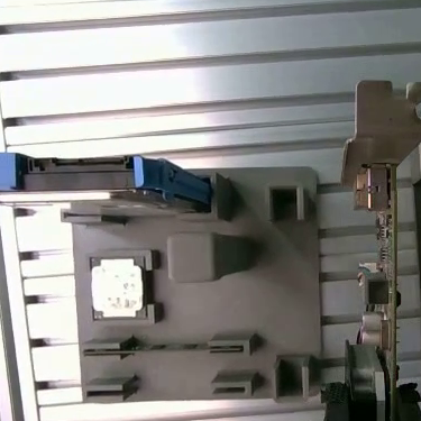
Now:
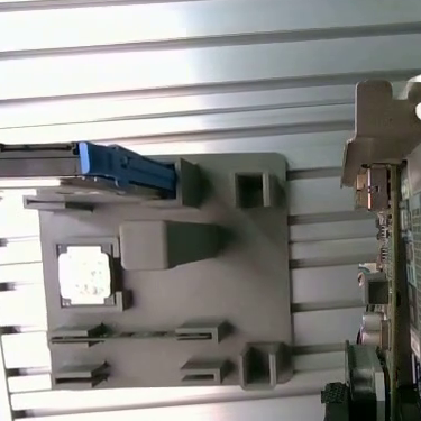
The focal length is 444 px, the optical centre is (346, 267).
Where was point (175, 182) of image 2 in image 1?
[210, 195]
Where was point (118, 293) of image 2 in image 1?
[150, 306]
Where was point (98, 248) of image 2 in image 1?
[131, 261]
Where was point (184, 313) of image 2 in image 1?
[214, 326]
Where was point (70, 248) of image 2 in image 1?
[103, 261]
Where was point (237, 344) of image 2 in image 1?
[268, 356]
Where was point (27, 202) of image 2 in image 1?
[64, 215]
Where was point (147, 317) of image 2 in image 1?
[177, 329]
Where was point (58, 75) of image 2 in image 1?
[94, 92]
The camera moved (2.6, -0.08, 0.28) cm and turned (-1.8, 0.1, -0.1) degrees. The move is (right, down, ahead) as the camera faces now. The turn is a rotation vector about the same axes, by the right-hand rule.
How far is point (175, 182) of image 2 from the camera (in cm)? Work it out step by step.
Match in image 1: (210, 195)
Lens distortion: small
Corrected for the turn = (210, 195) rotated by (1.8, -0.1, 0.1) degrees = (209, 180)
Parallax in x = 209 - 175 = 34 px
Pixels from centre = 209 - 346 = -137 px
Depth = (focal length * move right - pixels from centre * move ahead) / parallax = (444 * 2.6 - (-137) * 0.28) / 34 = (1154.4 - (-38.36)) / 34 = 1192.76 / 34 = 35.1 cm
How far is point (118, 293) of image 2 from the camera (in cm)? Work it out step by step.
Match in image 1: (150, 306)
Lens distortion: small
Corrected for the turn = (150, 306) rotated by (1.8, -0.1, 0.1) degrees = (149, 292)
Parallax in x = 149 - 118 = 31 px
Pixels from centre = 149 - 346 = -197 px
Depth = (focal length * move right - pixels from centre * move ahead) / parallax = (444 * 2.6 - (-197) * 0.28) / 31 = (1154.4 - (-55.16)) / 31 = 1209.56 / 31 = 39.0 cm
